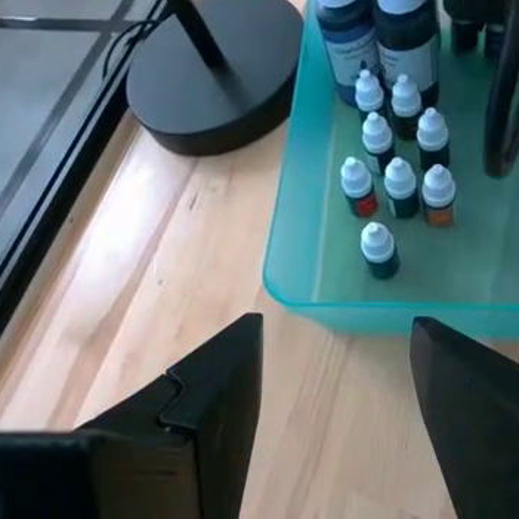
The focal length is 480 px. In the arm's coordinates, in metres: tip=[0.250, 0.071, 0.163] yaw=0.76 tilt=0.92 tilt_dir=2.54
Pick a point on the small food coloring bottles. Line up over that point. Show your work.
Small food coloring bottles: pixel (399, 172)
Spot straight below the gripper: (408, 453)
Error right in the image ≈ 0.016 m
Error up in the image ≈ 0.138 m
Image right, in the arm's axes = (cos(yaw), sin(yaw)) = (cos(0.76), sin(0.76)) = (0.725, 0.689)
Image up, in the arm's axes = (-sin(yaw), cos(yaw)) = (-0.689, 0.725)
Move = error right * image right + error up * image up = 0.016 * (0.725, 0.689) + 0.138 * (-0.689, 0.725) = (-0.083, 0.111) m
Target = tip + move = (0.250, 0.071) + (-0.083, 0.111) = (0.167, 0.182) m
Distance to move = sqrt((-0.083)^2 + 0.111^2) = 0.139 m
Lined up before the move (within 0.02 m)? 0.139 >= 0.02, so no
